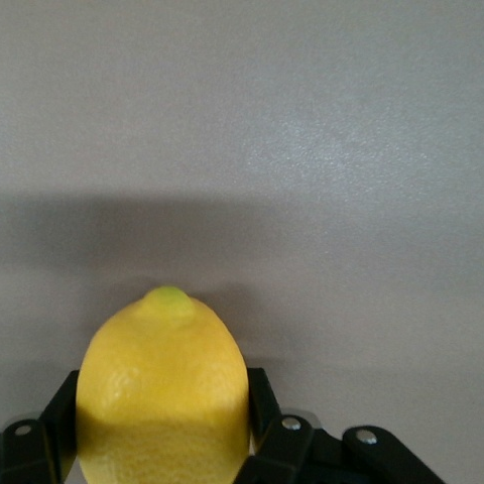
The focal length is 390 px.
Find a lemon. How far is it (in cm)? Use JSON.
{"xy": [162, 388], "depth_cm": 12.2}
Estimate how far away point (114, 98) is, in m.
0.15
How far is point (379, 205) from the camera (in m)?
0.15
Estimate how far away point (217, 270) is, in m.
0.16
